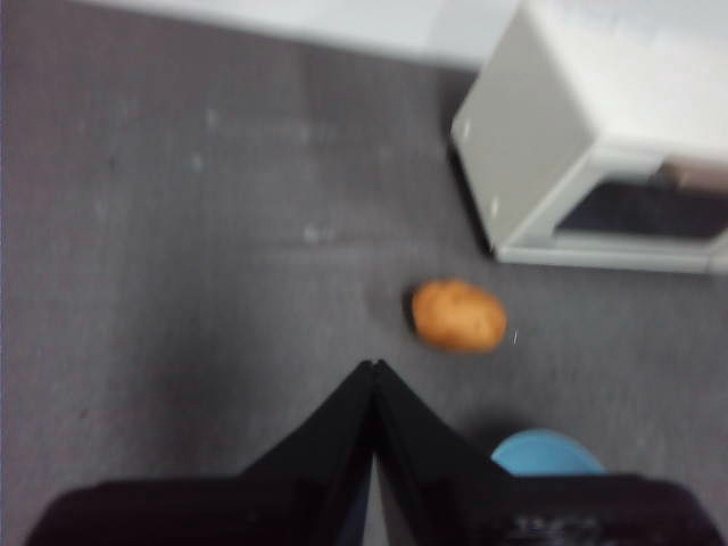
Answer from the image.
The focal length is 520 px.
Query: What's the depth of pixel [104, 432] in this frame?
Result: 367 millimetres.
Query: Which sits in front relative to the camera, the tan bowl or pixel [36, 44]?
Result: I'd need a view that shows the tan bowl, and this one doesn't.
Query: If you measured straight from pixel [100, 164] to pixel [568, 322] with a ruler, what would you get?
Result: About 497 millimetres apart.
Query: What's the distance to the bowl from the camera position?
Result: The bowl sits about 414 millimetres away.
